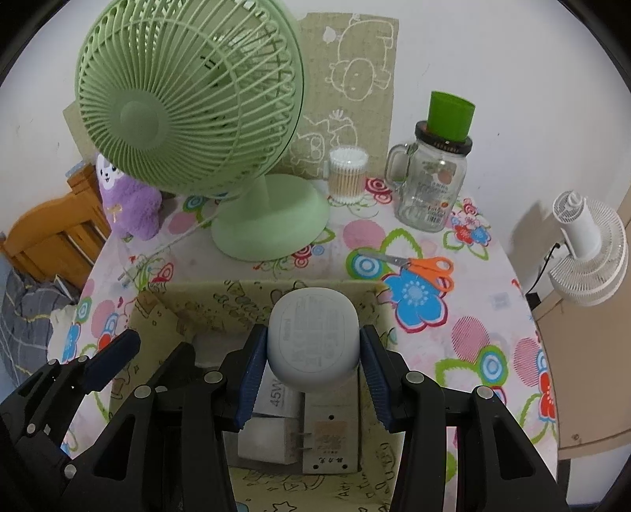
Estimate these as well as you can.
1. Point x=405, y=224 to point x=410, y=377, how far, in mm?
roughly 289 millimetres
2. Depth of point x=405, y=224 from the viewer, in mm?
Around 326 millimetres.
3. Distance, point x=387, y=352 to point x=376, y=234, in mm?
About 245 millimetres apart.
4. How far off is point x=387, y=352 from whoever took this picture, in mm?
It's 93 millimetres away.
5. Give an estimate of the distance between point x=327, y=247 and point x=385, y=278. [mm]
It comes to 82 millimetres.
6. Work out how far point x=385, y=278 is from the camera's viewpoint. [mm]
I'd estimate 276 millimetres.
